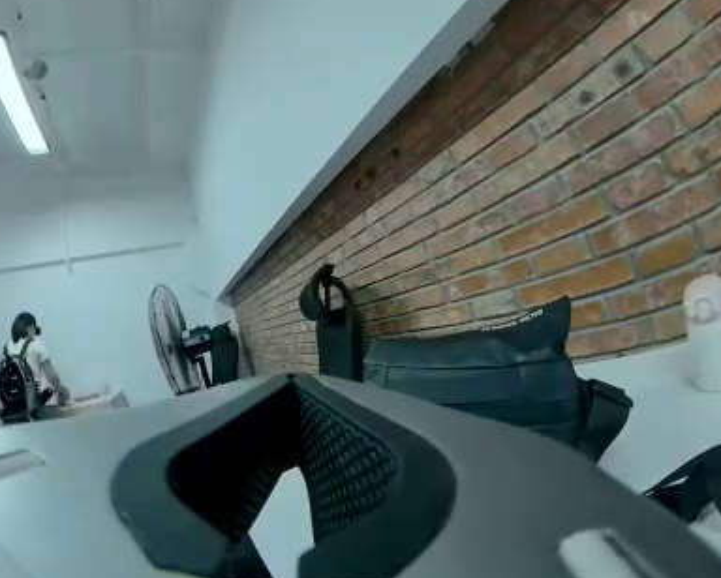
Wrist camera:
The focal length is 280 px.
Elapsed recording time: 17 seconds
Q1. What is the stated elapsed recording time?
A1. The elapsed recording time is 17 seconds.

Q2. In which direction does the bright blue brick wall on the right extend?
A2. The bricks are reddish-brown, not blue.

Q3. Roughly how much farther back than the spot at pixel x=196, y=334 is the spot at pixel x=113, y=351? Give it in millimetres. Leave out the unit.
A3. 594

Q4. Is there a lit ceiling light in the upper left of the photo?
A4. Yes, there is.

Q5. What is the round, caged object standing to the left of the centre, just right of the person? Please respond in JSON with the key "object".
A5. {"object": "fan"}

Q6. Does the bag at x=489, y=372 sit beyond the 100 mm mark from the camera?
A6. Yep.

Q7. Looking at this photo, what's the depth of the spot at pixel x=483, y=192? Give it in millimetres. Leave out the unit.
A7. 589

